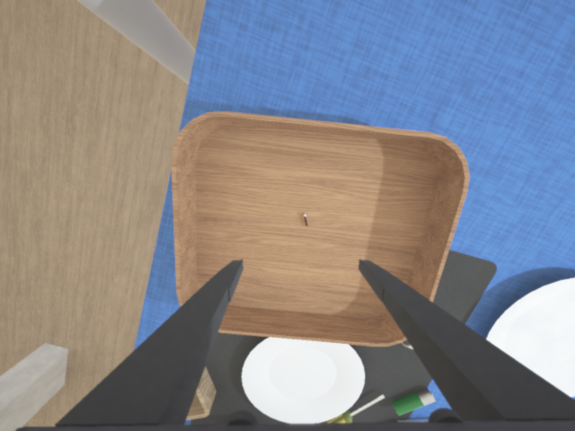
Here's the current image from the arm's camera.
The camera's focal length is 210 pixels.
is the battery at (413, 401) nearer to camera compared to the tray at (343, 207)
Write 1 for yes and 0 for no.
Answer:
0
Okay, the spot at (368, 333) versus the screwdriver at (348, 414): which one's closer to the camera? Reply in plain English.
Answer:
Of the spot at (368, 333) and the screwdriver at (348, 414), nearest the camera position is the spot at (368, 333).
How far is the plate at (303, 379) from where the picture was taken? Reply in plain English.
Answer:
The distance from the camera to the plate at (303, 379) is 35.0 cm.
